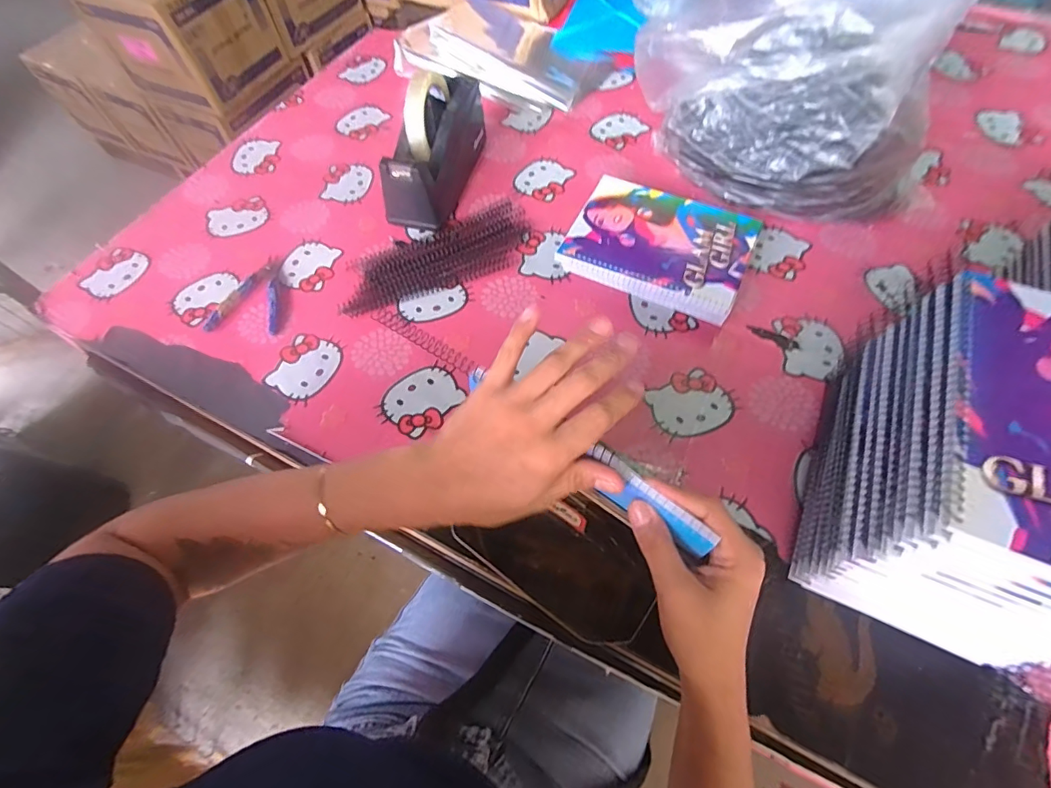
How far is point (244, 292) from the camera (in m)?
0.584
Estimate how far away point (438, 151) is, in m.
0.589
